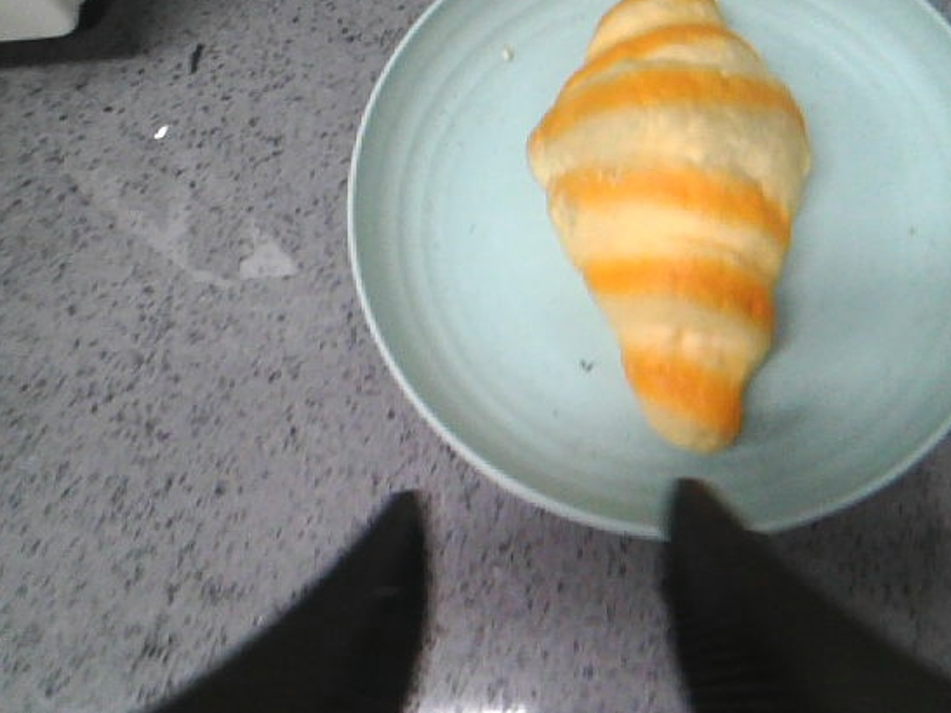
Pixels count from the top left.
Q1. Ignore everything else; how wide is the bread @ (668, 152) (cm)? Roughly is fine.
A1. Approximately 8 cm

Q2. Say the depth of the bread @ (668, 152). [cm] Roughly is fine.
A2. Approximately 24 cm

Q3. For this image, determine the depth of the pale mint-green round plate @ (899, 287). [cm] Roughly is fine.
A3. Approximately 27 cm

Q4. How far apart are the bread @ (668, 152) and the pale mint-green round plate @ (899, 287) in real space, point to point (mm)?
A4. Approximately 92 mm

